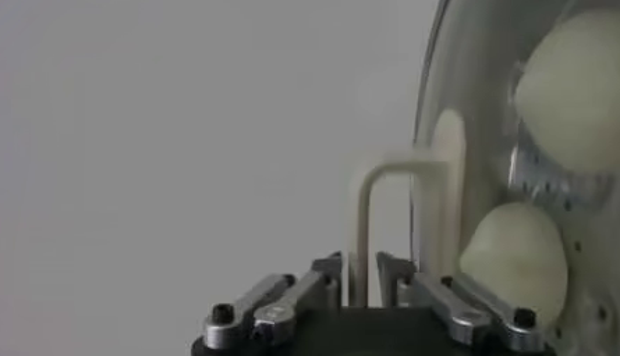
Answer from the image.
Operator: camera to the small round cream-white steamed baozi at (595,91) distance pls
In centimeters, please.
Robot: 17.0cm
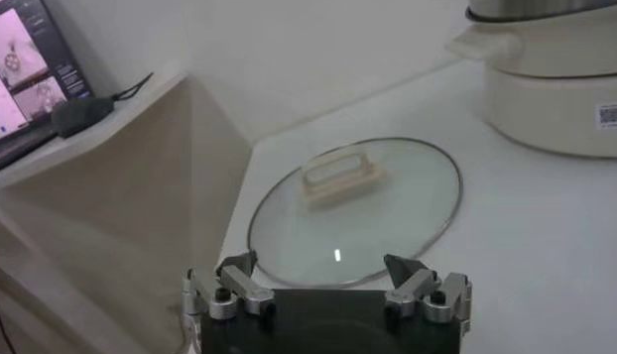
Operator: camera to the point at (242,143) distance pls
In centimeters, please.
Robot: 74.9cm
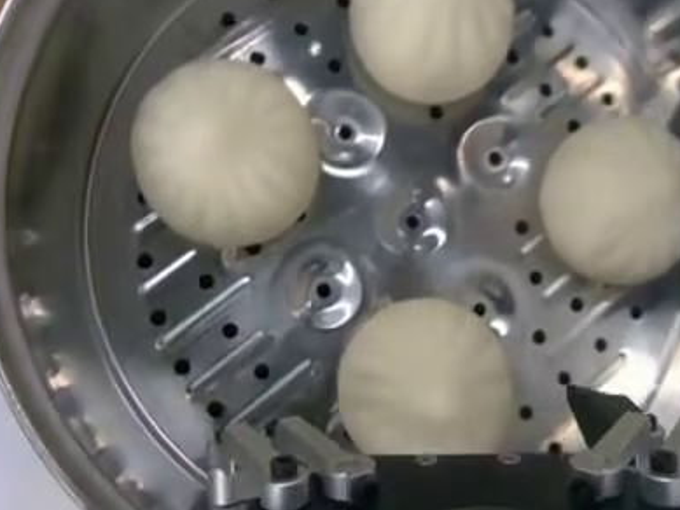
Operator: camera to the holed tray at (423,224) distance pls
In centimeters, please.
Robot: 26.4cm
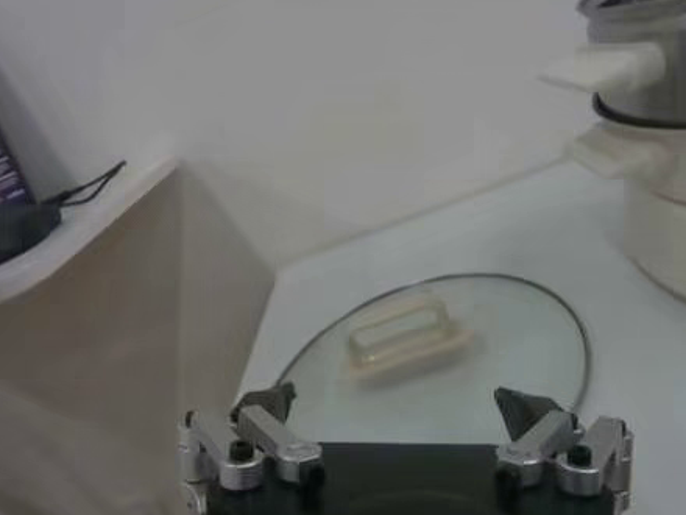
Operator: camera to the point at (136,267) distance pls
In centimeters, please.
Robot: 78.3cm
